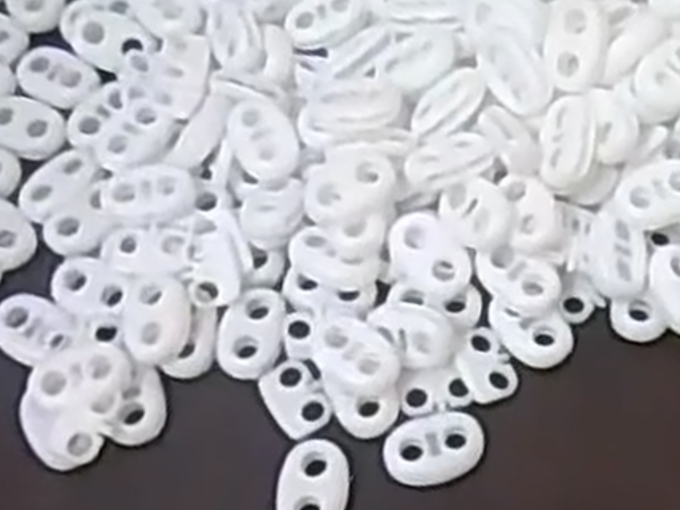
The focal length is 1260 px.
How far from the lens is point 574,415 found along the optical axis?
0.286 metres

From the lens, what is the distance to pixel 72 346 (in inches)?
11.82

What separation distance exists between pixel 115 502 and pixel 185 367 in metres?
0.033

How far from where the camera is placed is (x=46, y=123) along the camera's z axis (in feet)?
1.104

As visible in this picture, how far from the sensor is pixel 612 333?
294mm

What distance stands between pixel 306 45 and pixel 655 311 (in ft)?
0.375

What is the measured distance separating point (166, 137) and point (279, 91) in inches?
1.19

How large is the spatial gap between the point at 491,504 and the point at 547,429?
22 millimetres

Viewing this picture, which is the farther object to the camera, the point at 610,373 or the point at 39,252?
the point at 39,252

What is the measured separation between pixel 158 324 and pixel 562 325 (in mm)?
94

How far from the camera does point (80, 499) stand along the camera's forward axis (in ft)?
0.962

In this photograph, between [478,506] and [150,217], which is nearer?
[478,506]

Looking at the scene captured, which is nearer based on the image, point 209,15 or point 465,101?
point 465,101

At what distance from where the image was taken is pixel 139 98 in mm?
329

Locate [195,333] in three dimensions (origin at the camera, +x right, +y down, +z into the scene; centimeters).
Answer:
(-3.3, 1.8, 30.2)

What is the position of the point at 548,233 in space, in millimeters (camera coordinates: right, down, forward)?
(49, -5, 290)

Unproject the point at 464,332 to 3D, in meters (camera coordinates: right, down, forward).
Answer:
(0.029, 0.018, 0.296)

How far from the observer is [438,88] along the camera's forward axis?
12.00 inches

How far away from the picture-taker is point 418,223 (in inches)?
11.74

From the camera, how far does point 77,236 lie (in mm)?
319

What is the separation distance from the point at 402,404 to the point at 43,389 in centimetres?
8.0
